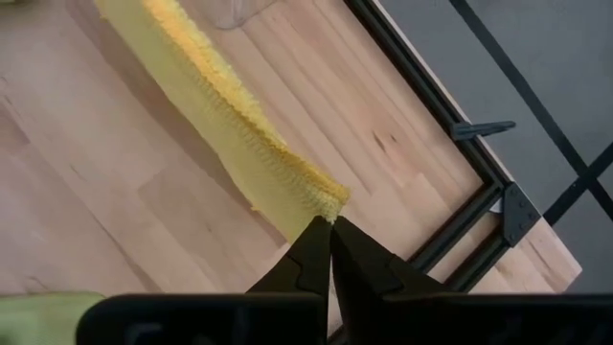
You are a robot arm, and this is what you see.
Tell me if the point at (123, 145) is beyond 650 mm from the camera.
nope

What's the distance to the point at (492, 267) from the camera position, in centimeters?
Around 40.4 cm.

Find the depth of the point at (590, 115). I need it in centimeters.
Roughly 158.1 cm.

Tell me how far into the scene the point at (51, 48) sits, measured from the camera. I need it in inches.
The point at (51, 48) sits about 13.1 in away.

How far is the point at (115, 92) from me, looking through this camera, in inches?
13.4 in.

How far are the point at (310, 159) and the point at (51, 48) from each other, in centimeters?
31.1 cm or so.

